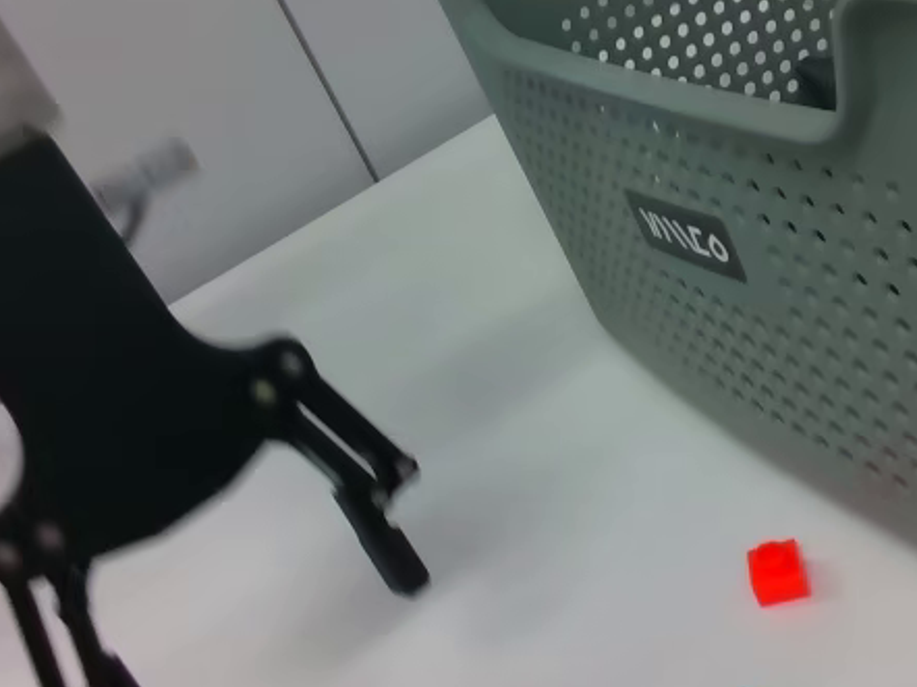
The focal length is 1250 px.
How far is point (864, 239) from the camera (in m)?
0.288
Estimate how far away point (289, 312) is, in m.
0.677
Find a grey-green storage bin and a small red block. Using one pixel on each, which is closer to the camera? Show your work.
Grey-green storage bin: pixel (915, 289), depth: about 28.3 cm
Small red block: pixel (776, 569), depth: about 37.7 cm
Compare the depths: 28.3 < 37.7
Closer: grey-green storage bin
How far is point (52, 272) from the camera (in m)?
0.336
